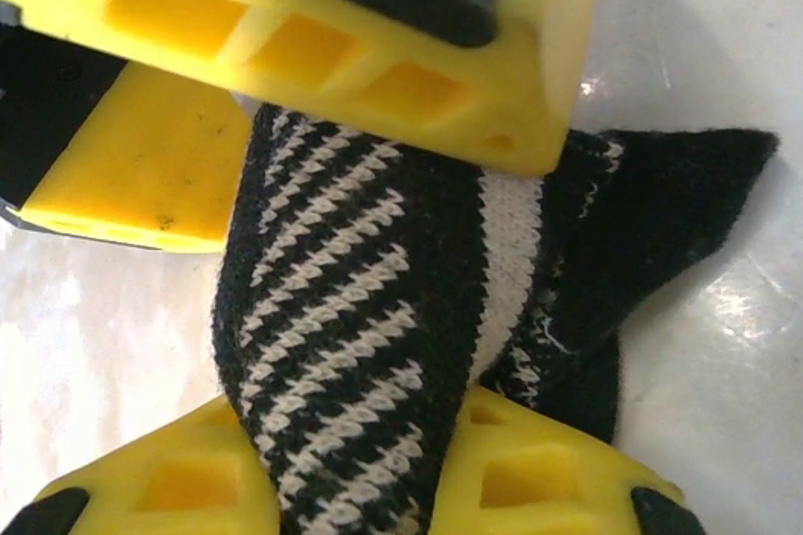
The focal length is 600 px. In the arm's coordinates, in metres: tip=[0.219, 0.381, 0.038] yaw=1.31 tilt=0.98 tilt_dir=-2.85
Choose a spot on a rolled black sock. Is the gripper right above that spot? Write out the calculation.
Rolled black sock: pixel (372, 284)
Where the gripper would land: (423, 419)
Error right in the picture ≈ 0.024 m (measured in the arm's xy plane; from this camera angle, the point appears left of the landing spot)
Error up in the picture ≈ 0.016 m
Picture right, in the arm's axes = (cos(yaw), sin(yaw)) = (cos(1.31), sin(1.31)) = (0.258, 0.966)
Picture up, in the arm's axes = (-sin(yaw), cos(yaw)) = (-0.966, 0.258)
Move = error right × picture right + error up × picture up = 0.024 × (0.258, 0.966) + 0.016 × (-0.966, 0.258) = (-0.009, 0.027) m
Goal = tip + move = (0.219, 0.381) + (-0.009, 0.027) = (0.210, 0.408) m
Distance to move = √((-0.009)² + 0.027²) = 0.028 m
Lined up (within 0.02 m)? 0.028 ≥ 0.02, so no
